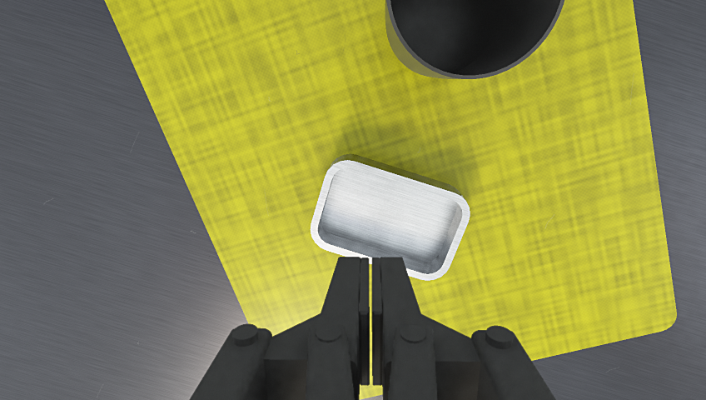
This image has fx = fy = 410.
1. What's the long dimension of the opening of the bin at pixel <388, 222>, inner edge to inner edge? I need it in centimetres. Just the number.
9
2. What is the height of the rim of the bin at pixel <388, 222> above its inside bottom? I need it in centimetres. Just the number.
2
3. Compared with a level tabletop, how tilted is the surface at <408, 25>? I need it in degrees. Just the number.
0
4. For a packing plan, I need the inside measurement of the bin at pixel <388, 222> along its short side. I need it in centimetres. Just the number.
5
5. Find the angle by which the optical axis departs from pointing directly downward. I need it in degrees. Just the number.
17
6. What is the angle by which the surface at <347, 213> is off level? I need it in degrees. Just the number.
0
